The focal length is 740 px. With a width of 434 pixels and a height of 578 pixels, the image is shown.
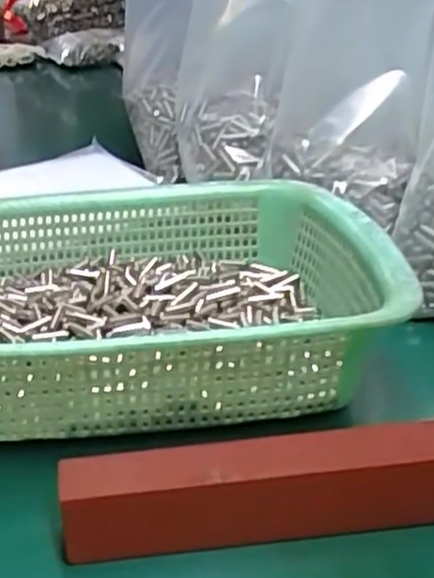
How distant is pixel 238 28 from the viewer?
69.8 cm

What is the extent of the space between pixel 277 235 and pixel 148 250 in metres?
0.09

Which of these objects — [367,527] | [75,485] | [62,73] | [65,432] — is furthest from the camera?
[62,73]

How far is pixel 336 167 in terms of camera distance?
55.6 centimetres

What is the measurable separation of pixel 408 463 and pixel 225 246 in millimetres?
259

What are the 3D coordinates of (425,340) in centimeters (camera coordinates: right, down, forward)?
(13.9, 3.5, 52.4)

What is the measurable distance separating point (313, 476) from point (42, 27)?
1.38 metres

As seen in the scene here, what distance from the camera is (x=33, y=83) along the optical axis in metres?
1.44

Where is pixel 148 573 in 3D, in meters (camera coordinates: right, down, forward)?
(-0.029, 0.123, 0.316)

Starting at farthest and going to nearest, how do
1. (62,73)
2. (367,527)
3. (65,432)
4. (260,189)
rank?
(62,73) > (260,189) > (65,432) > (367,527)

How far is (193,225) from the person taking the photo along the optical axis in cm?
54.3

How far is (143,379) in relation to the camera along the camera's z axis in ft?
1.19

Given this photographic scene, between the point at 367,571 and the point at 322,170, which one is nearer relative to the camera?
the point at 367,571

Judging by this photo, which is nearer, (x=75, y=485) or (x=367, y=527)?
(x=75, y=485)

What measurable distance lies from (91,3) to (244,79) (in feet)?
2.99

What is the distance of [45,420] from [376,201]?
0.31 meters

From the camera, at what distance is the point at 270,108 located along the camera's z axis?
2.247ft

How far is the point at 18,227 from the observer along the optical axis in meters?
0.52

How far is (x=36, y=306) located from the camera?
452 mm

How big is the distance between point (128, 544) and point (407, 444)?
12.9cm

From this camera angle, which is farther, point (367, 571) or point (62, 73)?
point (62, 73)

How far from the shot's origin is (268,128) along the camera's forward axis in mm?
675

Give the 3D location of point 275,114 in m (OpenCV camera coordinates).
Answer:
(0.051, -0.157, 0.682)
